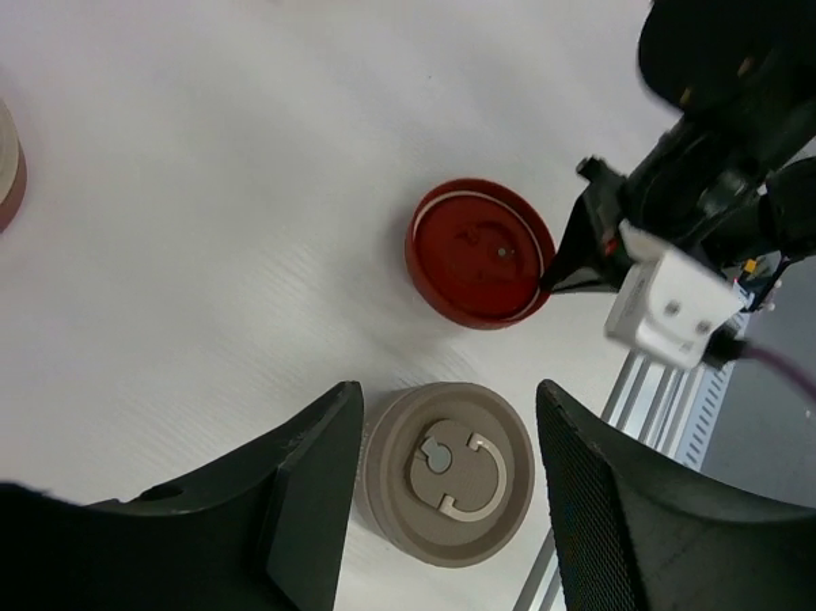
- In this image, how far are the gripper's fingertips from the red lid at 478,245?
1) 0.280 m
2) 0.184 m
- 1)
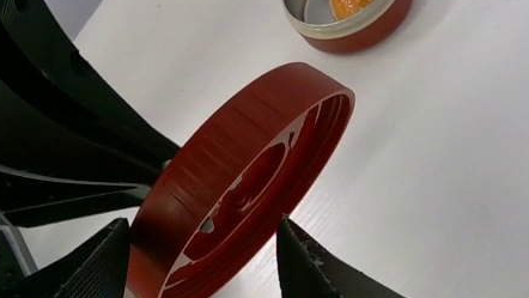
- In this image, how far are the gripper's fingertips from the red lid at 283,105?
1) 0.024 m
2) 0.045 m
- 2)
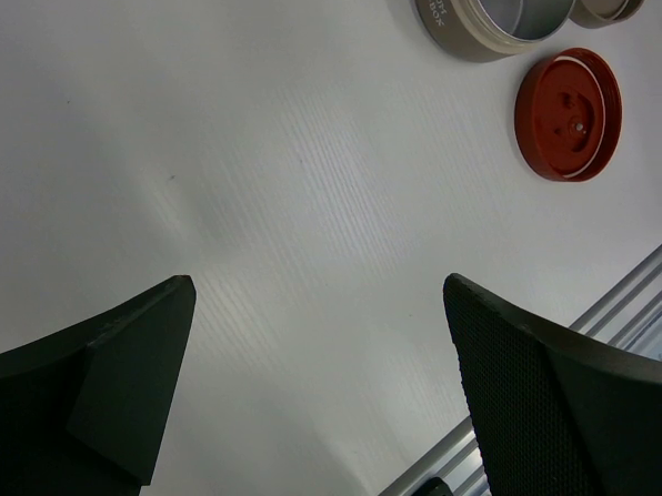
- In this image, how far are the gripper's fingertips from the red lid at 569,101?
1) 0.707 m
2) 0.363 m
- 2)
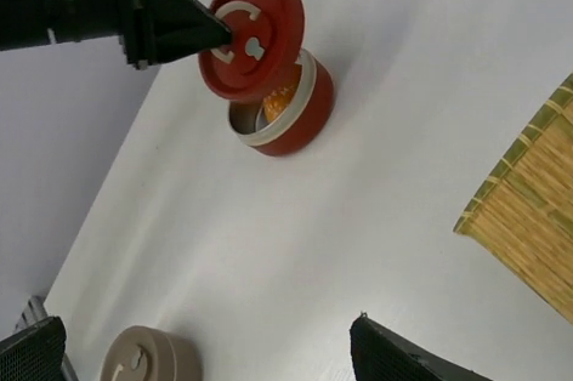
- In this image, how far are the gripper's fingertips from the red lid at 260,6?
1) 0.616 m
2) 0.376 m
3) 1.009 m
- 2)
